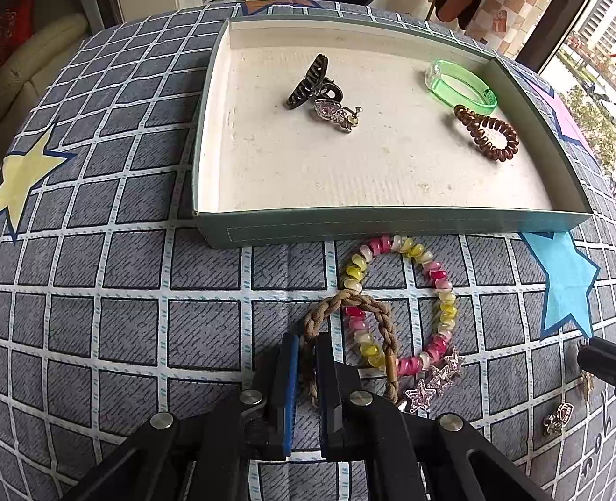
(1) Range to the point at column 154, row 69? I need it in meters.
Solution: The point at column 154, row 69 sits about 0.204 meters away.
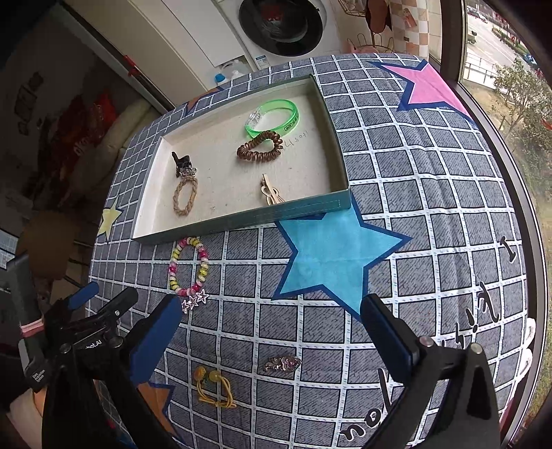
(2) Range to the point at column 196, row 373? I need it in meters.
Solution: The point at column 196, row 373 sits about 0.191 meters away.
